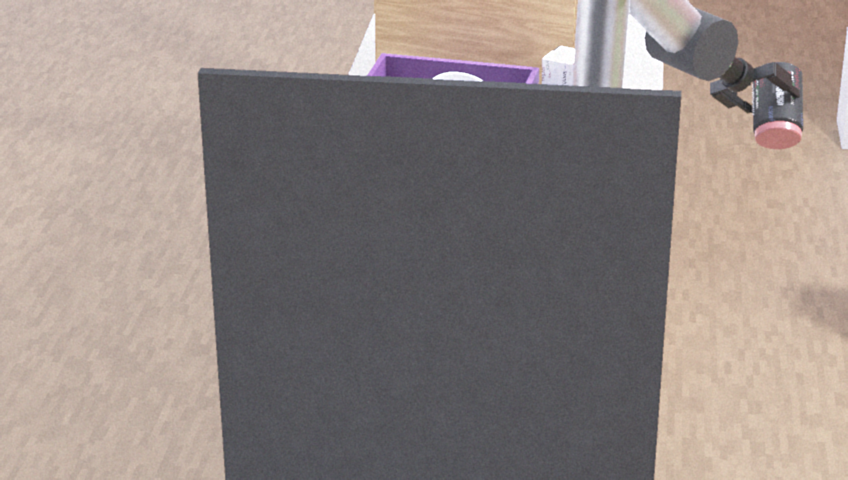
the depth at the spot at pixel [702, 93]? Give it in meters. Reply in plain English.
Looks like 5.72m.
Say the depth of the jar located at [778, 112]. Give it in meters. Reply in plain English.
Roughly 3.08m from the viewpoint.
Measure the jar located at [778, 112] to the spot at pixel [727, 147], straight line. Give it in meters. Reply in plain English.
Straight line: 2.30m.
How far would I have to move to get from the spot at pixel [322, 305] to the spot at pixel [380, 381] in a straight line? Give it in meters. Reply in plain English.
I get 0.15m.
How far does the camera sit from the spot at pixel [6, 348]? Give it in meters. Reply in plain English.
Approximately 4.37m.
In this picture, how far from the camera is the spot at pixel [727, 147]? Give it in meters. Reply in plain English.
About 5.36m from the camera.
Depth estimate for the spot at pixel [380, 381], please. Give it in meters. Reply in plain English.
Roughly 2.68m.
